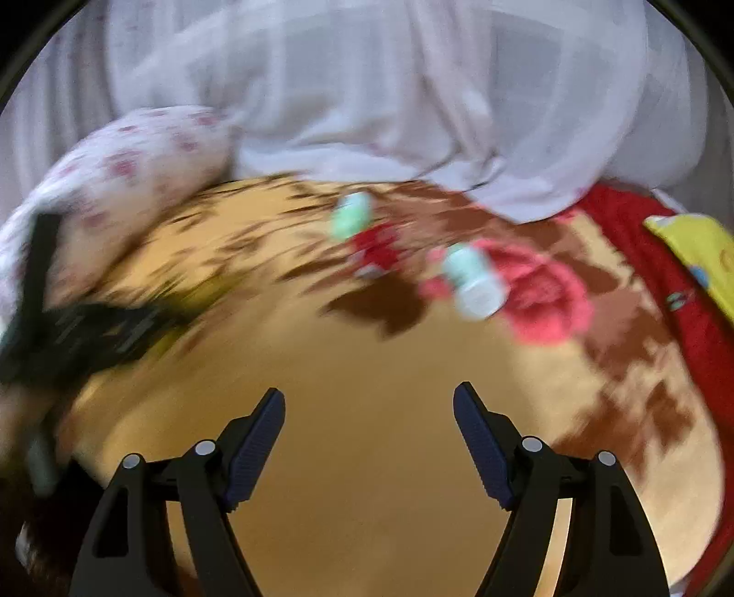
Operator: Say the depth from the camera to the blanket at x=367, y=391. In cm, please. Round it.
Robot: That's 20 cm.
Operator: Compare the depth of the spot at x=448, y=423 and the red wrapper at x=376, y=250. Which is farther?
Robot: The red wrapper at x=376, y=250 is farther.
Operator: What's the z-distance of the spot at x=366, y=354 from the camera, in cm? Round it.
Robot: It's roughly 24 cm from the lens.
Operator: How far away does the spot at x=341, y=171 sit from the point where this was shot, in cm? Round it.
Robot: About 52 cm.
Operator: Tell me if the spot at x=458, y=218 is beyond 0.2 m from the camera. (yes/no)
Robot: yes
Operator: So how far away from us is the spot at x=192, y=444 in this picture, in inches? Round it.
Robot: Looks like 6 in.
